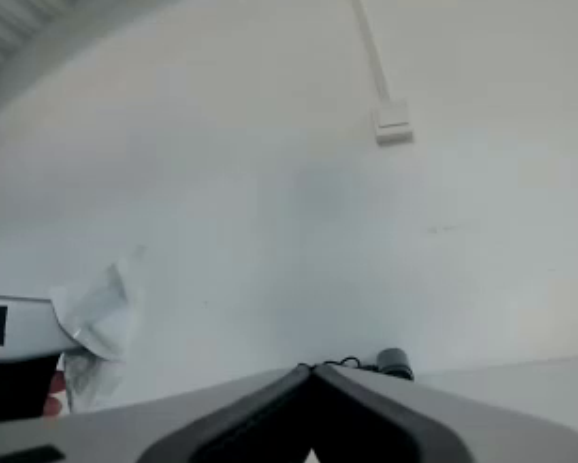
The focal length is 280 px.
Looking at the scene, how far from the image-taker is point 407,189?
1.968 feet

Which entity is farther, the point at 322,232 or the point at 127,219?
the point at 127,219

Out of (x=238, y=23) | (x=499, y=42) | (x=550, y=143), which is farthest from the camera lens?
(x=238, y=23)

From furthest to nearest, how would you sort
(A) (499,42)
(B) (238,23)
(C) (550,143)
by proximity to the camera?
(B) (238,23) → (A) (499,42) → (C) (550,143)

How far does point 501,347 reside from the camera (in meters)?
0.513

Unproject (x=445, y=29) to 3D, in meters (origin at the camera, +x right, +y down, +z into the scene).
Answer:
(0.420, -0.554, 0.606)

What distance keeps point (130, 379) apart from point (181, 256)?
1.359 ft

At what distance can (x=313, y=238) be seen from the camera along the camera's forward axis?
64.4 cm

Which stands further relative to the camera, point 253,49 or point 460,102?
point 253,49

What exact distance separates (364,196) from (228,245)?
346 mm

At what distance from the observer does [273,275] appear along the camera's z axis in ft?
2.162

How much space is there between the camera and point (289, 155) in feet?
2.228

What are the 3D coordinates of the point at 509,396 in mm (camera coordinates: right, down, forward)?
(498, 386, 495)

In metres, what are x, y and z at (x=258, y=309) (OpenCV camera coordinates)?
(-0.072, 0.185, 0.661)

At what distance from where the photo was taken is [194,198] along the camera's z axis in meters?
0.734

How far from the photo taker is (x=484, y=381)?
51.4 centimetres

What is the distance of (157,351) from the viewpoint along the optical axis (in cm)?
72.3

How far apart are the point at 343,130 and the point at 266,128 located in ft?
0.648

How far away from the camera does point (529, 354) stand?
1.613ft

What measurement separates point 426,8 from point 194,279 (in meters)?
0.987

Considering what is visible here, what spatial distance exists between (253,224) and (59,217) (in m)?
0.771

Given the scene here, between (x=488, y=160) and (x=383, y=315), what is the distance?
0.432 m

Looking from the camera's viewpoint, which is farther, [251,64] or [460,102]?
[251,64]
